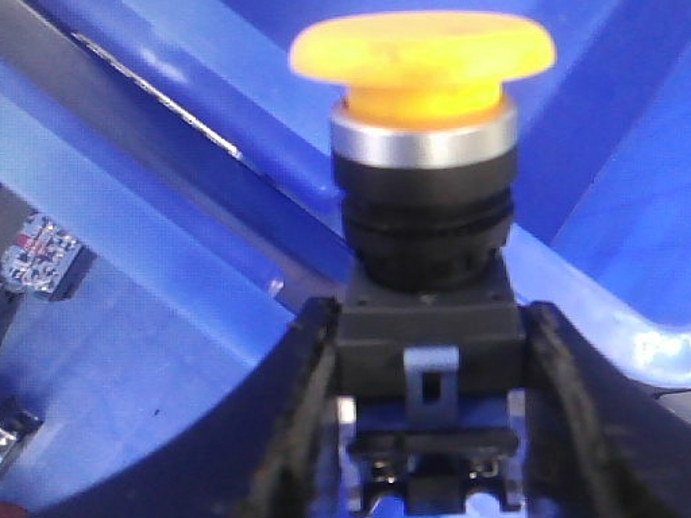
What's the camera depth reading for the yellow-orange domed button?
Options: 6 cm | 4 cm | 9 cm
9 cm
In the real world, how long is the yellow-orange domed button?
Options: 4 cm | 2 cm
4 cm
